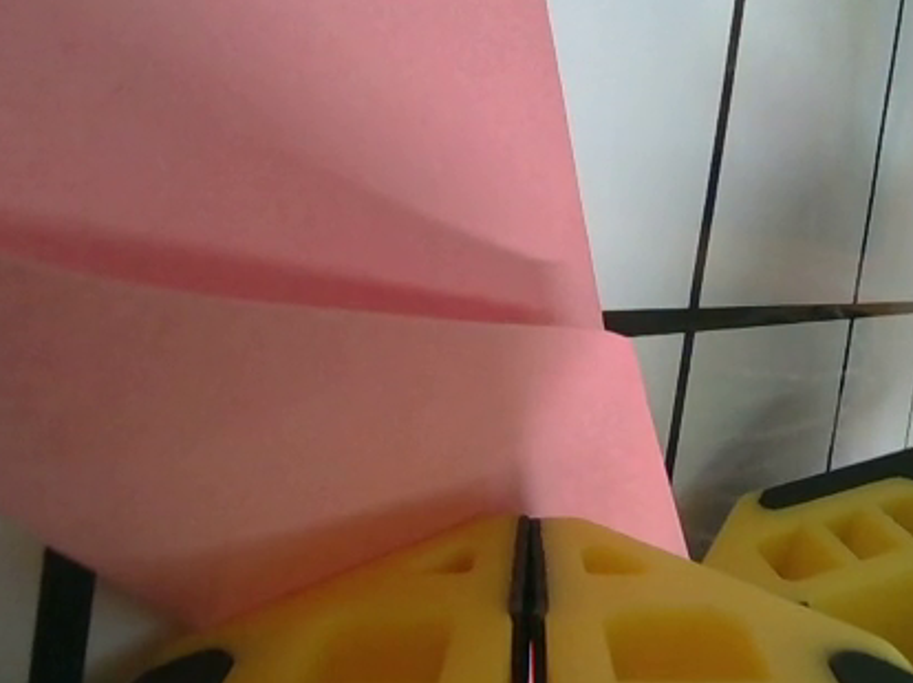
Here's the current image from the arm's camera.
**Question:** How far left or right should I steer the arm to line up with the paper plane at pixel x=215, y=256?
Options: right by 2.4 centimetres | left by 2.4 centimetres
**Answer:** left by 2.4 centimetres

